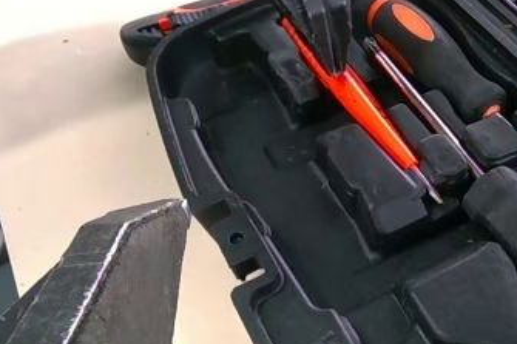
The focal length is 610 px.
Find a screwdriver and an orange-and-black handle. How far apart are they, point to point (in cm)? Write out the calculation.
Screwdriver: at (346, 85), depth ≈ 23.7 cm
Orange-and-black handle: at (411, 36), depth ≈ 24.6 cm
Difference in the image plane ≈ 3.4 cm
Depth difference = 24.6 − 23.7 = 0.9 cm
Total distance = √(difference in the image plane² + depth difference²) = √(3.4² + 0.9²) = 3.5 cm
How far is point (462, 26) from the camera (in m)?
0.250
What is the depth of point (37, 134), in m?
0.271
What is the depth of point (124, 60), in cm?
29.6
